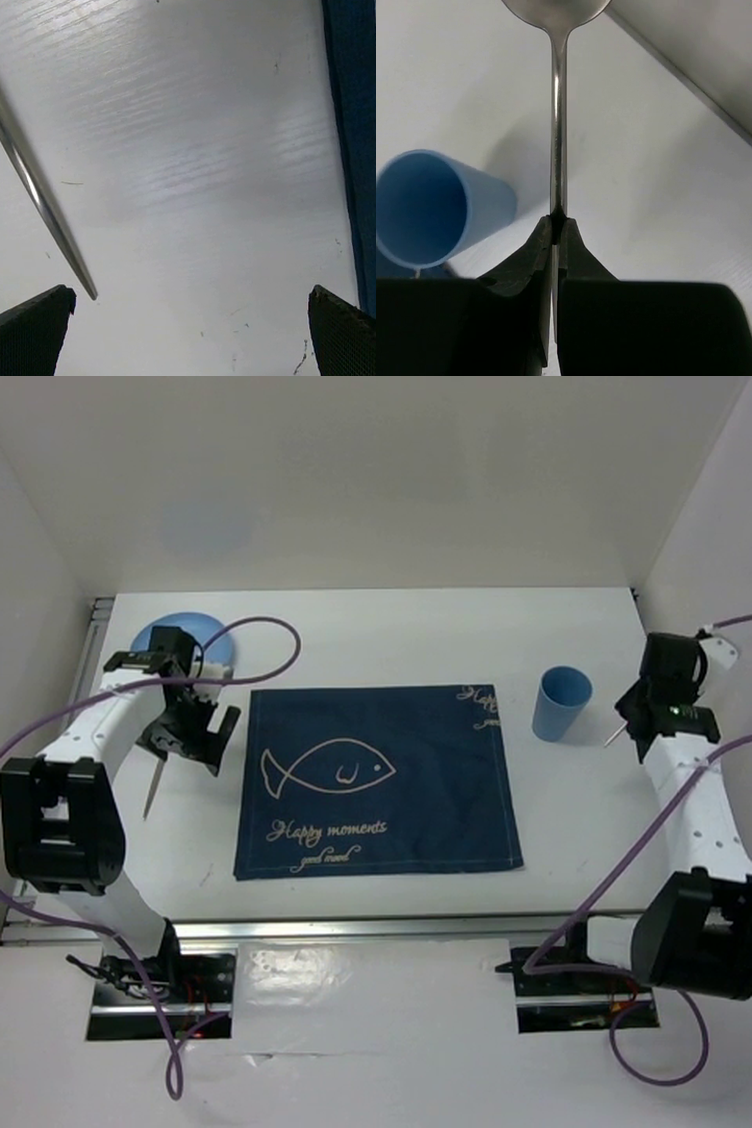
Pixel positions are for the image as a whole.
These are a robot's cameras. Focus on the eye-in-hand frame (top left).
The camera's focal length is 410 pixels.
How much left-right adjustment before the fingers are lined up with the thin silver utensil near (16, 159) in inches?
Left by 3.5 inches

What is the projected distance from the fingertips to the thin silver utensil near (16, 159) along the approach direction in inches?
About 3.2 inches

